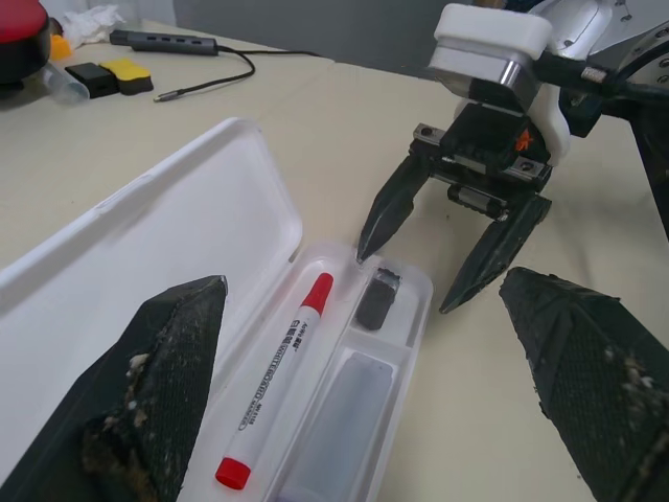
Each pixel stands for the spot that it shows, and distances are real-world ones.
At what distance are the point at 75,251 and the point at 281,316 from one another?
0.116 meters

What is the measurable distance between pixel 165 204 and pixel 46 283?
58mm

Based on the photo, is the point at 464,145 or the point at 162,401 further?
the point at 464,145

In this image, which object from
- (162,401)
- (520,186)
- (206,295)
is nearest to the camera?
(162,401)

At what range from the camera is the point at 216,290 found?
96 millimetres

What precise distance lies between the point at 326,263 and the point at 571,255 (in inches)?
7.14

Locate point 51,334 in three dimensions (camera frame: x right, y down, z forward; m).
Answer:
(-0.094, 0.027, 0.135)

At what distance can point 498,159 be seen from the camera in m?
0.194

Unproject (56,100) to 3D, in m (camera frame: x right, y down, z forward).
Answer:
(-0.323, -0.173, 0.474)

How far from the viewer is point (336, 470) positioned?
17.8cm

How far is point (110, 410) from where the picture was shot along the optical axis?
0.056m

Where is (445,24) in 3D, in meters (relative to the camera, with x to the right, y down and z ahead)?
(0.042, -0.088, 0.161)

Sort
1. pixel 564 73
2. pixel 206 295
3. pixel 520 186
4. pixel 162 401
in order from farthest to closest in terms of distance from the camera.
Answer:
pixel 520 186, pixel 564 73, pixel 206 295, pixel 162 401

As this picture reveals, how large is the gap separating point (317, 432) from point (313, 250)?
0.391 ft

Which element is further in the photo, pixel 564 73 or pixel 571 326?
pixel 564 73

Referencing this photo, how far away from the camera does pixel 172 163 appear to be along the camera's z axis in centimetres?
17.6

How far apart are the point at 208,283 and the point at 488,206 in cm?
17.1

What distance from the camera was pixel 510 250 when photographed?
197 millimetres

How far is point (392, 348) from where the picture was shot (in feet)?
0.737

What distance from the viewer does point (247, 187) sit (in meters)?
0.229

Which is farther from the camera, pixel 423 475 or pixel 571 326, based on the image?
pixel 423 475

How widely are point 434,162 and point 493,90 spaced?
0.241 feet

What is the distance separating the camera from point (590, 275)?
28.7 centimetres
